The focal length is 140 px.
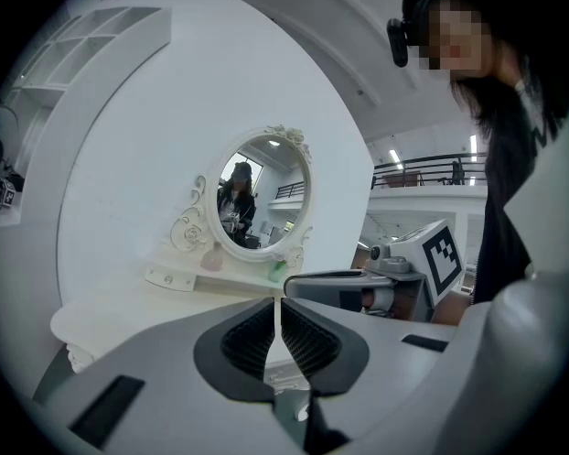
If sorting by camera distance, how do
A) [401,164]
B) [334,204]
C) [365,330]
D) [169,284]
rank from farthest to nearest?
[401,164] → [334,204] → [169,284] → [365,330]

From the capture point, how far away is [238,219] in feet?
1.985

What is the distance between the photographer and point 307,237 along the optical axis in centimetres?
75.7

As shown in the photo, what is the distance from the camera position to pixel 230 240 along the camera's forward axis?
55.4 cm

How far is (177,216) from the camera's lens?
1.469ft

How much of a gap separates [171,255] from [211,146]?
1.518 ft

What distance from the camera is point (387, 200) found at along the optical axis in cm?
250.7

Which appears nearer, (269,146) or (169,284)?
(169,284)

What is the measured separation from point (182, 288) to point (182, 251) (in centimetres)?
15.1

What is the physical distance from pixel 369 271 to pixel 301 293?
93 millimetres

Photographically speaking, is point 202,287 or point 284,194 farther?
point 284,194

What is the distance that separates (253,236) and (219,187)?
275 mm

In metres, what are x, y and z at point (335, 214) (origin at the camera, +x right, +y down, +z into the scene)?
(0.332, -0.084, 0.870)

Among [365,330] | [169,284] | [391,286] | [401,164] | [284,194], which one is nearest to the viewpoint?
[365,330]

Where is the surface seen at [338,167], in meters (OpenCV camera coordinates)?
(0.368, -0.410, 0.855)

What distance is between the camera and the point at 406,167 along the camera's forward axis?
2.517m

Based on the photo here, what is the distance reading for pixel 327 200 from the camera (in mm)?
816

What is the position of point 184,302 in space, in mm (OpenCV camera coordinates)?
(-311, 233, 340)

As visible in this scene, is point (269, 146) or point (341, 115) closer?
point (269, 146)

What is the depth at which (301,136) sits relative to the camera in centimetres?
64.0

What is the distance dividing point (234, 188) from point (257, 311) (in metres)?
0.587

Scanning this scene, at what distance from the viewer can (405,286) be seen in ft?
0.330

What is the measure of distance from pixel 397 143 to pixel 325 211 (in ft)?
17.104
